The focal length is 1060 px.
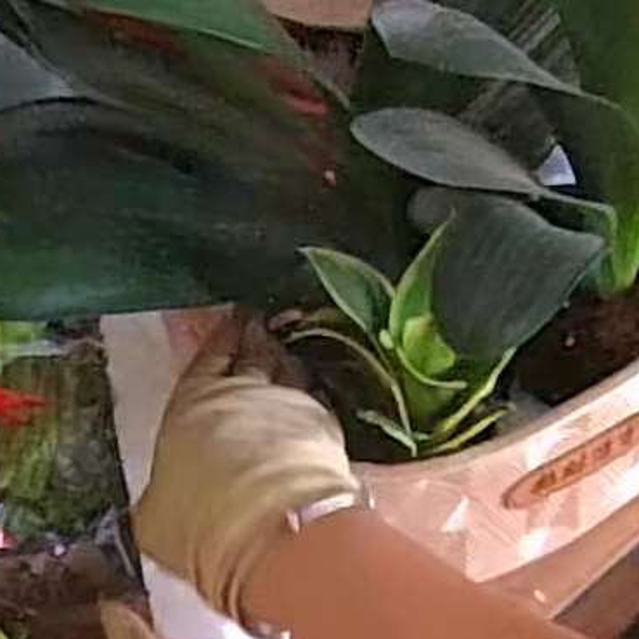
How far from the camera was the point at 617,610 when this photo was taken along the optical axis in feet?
3.301

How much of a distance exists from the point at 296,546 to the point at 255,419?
3.06 inches

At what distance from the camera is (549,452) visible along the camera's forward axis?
50.9cm

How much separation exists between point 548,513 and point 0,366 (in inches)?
11.30

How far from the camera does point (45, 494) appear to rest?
22.37 inches

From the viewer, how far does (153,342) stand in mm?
588

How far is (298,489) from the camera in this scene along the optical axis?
39.6cm

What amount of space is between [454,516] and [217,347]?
144 mm

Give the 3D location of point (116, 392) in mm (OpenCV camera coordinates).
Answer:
(-109, 40, 585)

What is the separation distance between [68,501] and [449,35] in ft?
1.144

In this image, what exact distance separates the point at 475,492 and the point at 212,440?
14.8 centimetres

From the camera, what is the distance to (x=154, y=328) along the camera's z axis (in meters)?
0.589

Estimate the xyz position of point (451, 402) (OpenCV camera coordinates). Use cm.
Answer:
(5.9, 3.7, 47.5)

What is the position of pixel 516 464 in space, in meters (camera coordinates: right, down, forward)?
(0.095, 0.070, 0.506)

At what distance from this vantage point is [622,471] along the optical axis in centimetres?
57.2

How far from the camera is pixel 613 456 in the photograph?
0.546 m

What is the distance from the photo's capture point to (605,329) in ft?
1.802

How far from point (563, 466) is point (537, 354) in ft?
0.199
